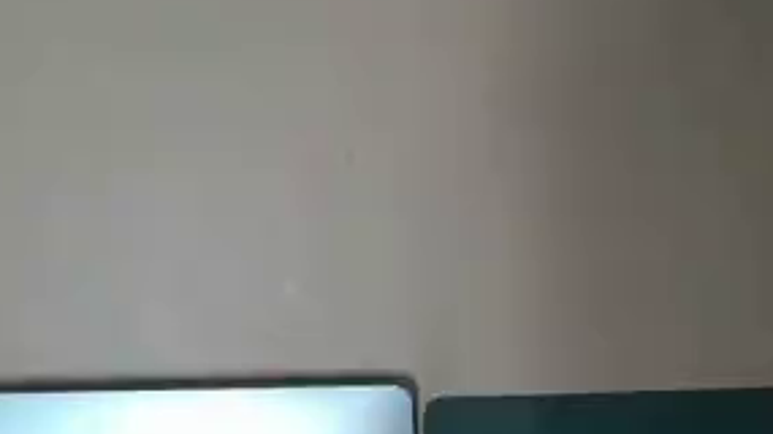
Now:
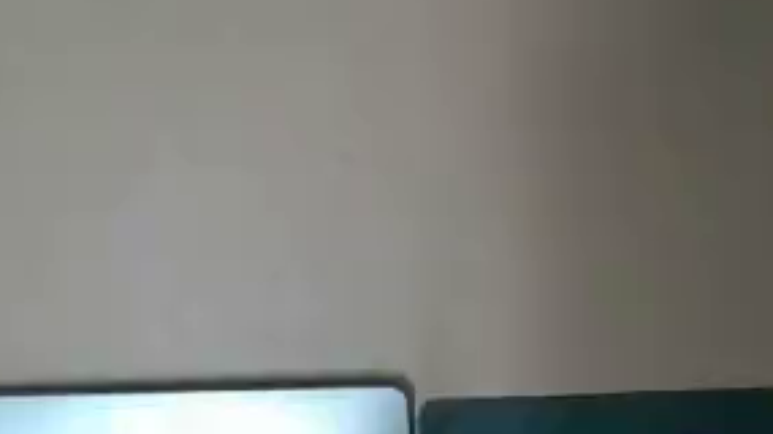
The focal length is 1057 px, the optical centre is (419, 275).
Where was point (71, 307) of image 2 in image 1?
[72, 305]
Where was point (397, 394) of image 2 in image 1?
[401, 393]
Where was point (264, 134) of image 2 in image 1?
[267, 131]
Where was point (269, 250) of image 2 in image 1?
[272, 248]
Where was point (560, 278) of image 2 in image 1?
[564, 277]
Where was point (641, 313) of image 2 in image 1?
[646, 312]
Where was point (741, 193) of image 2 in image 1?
[748, 193]
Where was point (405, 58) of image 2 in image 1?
[409, 55]
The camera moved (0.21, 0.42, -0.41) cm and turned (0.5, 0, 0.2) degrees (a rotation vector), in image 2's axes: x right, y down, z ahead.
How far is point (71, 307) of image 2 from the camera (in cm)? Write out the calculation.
Same point in image 1: (72, 305)
Lens distortion: small
Corrected for the turn = (72, 305) rotated by (-0.5, 0, -0.2) degrees = (72, 315)
Shift in y = 315 − 307 = 8 px, too small to triangulate
Depth by eye ≈ 57.6 cm
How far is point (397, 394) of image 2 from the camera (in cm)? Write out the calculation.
Same point in image 1: (401, 393)
Lens distortion: small
Corrected for the turn = (401, 393) rotated by (-0.5, 0, -0.2) degrees = (401, 402)
Shift in y = 402 − 394 = 8 px, too small to triangulate
Depth by eye ≈ 57.6 cm
